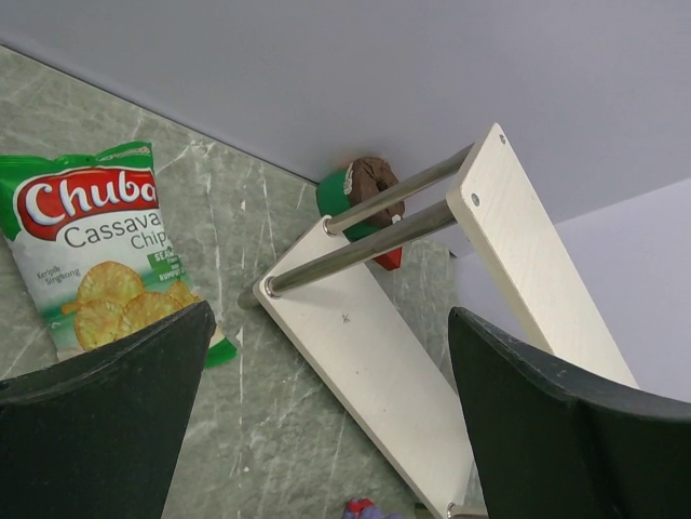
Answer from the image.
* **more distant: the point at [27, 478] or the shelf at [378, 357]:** The shelf at [378, 357].
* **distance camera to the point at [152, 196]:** 43.2 centimeters.
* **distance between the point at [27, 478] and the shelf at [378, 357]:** 60.2 centimeters.
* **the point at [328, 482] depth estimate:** 58.9 centimeters.
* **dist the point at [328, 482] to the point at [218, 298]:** 29.9 centimeters.
